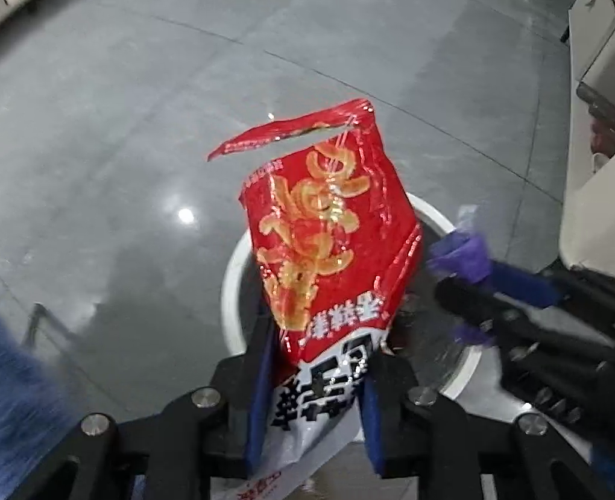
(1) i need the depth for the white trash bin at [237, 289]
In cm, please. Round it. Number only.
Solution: 33
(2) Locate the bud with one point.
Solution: not in this picture
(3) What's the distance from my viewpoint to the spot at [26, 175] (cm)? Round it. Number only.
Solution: 66
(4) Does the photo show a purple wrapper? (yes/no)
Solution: yes
